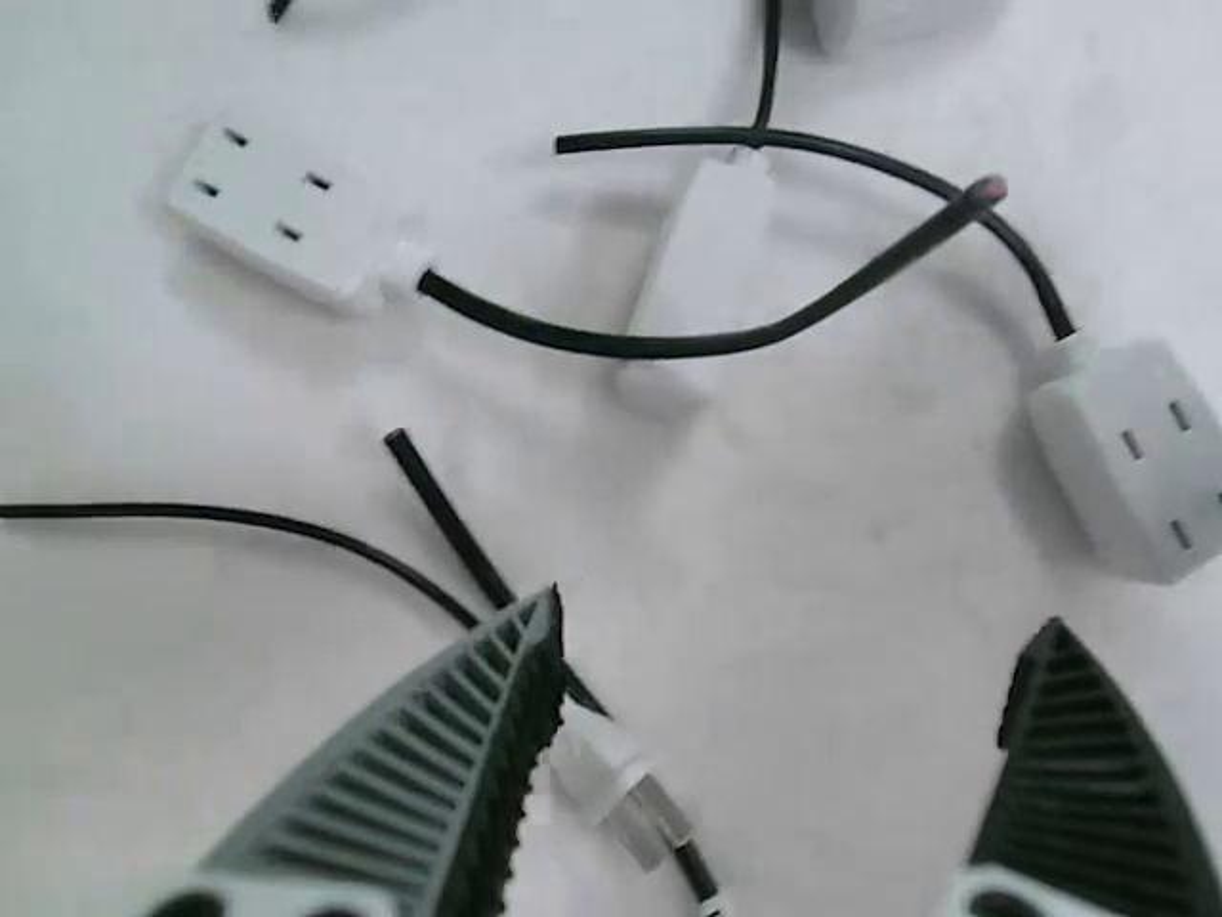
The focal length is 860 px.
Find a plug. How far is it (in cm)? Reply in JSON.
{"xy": [264, 195], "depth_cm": 18.4}
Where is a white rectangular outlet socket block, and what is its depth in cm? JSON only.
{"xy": [711, 249], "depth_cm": 17.8}
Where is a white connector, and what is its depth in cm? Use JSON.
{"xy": [600, 765], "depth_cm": 19.0}
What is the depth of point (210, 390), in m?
0.21
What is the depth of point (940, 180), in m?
0.20
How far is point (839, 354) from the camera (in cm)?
20.8
